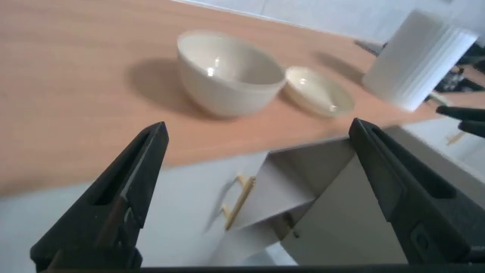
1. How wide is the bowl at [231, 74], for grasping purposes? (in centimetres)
11.6 cm
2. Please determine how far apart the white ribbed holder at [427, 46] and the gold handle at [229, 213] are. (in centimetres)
51.2 cm
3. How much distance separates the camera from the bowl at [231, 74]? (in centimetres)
36.7 cm
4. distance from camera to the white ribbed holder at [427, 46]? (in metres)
0.496 m
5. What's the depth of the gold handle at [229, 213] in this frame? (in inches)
17.3 in
